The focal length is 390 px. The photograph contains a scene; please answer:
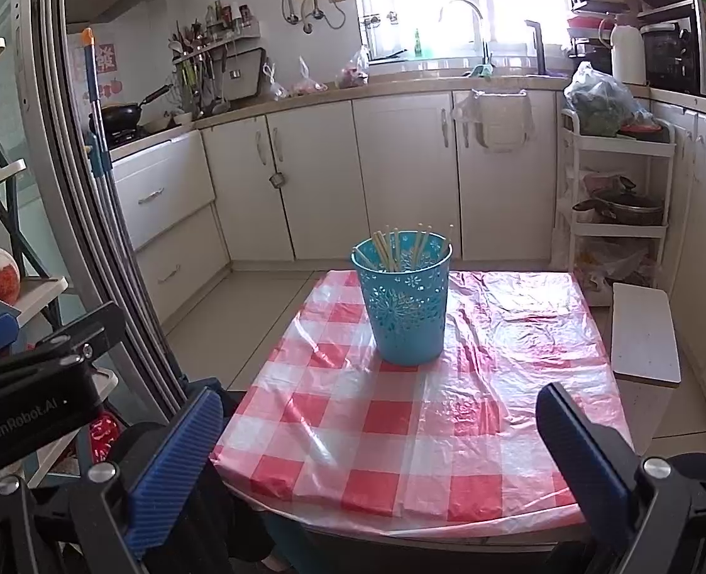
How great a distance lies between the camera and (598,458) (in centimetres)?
7.0

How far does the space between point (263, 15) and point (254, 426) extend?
79.22 inches

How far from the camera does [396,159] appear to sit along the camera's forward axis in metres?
1.370

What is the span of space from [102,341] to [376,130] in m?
1.358

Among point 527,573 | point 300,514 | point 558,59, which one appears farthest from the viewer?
point 558,59

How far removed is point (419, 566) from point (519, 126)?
1226 mm

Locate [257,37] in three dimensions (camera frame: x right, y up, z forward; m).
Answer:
(-0.528, 1.310, 1.693)

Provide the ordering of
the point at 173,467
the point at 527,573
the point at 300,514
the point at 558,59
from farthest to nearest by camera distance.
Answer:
the point at 558,59
the point at 527,573
the point at 300,514
the point at 173,467

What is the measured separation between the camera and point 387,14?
1555 millimetres

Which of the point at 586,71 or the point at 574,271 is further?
the point at 574,271

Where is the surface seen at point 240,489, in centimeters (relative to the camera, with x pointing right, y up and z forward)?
(-13.4, -23.4, 39.3)

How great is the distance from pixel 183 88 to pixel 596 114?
1.996 meters

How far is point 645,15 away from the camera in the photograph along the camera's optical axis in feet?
3.027

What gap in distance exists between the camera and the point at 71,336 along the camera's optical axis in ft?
0.380

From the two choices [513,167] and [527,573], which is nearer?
[527,573]

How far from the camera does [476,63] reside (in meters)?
1.533

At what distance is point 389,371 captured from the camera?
533 millimetres

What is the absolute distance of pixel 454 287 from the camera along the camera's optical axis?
27.27 inches

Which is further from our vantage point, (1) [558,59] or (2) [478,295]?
(1) [558,59]

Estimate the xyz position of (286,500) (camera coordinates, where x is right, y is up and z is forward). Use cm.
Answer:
(-7.6, -23.1, 37.1)

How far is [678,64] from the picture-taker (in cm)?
84.4

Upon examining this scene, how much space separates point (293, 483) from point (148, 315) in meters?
0.571

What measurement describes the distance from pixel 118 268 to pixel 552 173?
1332 millimetres
